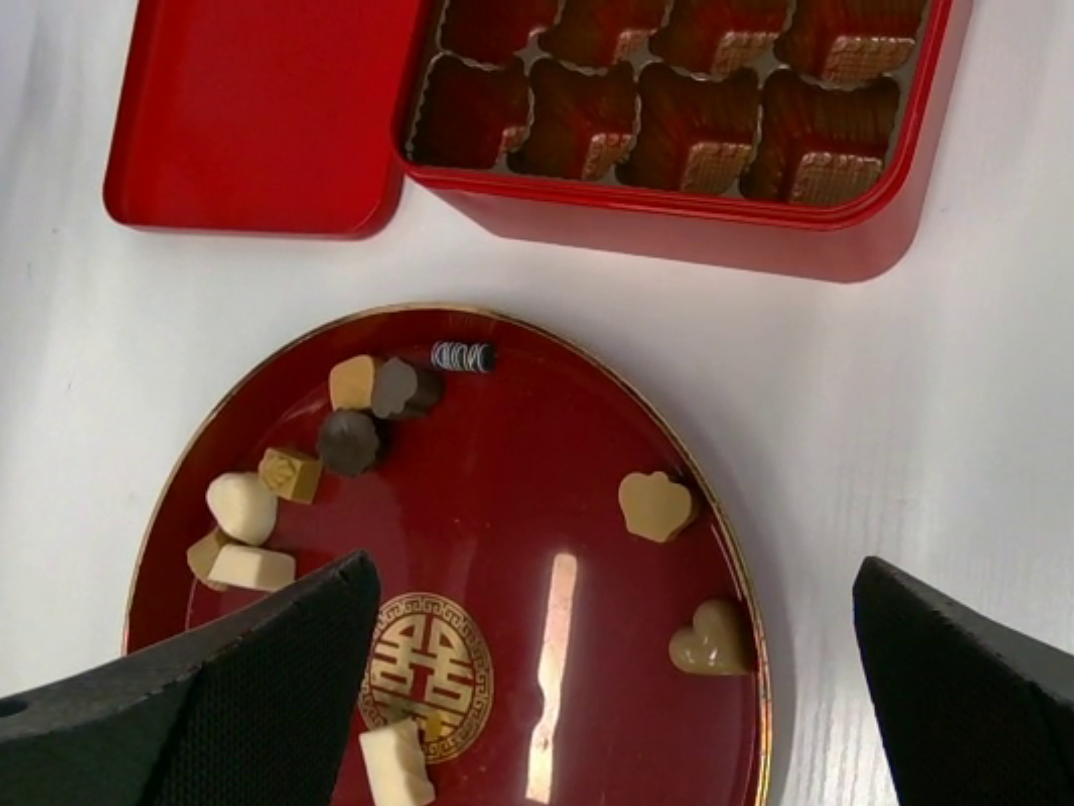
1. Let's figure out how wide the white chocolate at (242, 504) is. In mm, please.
~34 millimetres
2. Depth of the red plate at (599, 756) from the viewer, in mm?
~295 millimetres
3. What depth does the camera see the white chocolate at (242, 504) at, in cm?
~35.3 centimetres
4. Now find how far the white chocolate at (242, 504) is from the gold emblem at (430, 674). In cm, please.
~11.8 centimetres
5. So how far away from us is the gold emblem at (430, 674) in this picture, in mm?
~325 millimetres
